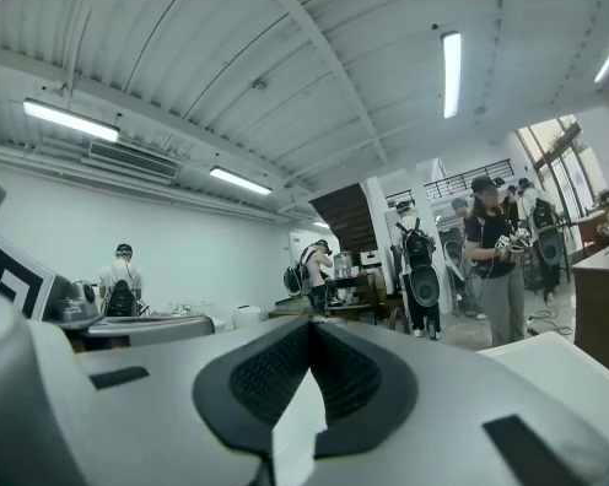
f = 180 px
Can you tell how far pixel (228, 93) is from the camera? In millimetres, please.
around 1461 mm
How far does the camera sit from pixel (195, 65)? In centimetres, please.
around 107.4 cm
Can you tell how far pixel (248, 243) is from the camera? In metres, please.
around 4.213 m
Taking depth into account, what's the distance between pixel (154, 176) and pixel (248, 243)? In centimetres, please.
around 242.0 cm
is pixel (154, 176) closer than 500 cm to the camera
yes
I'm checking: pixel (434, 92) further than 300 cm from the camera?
no
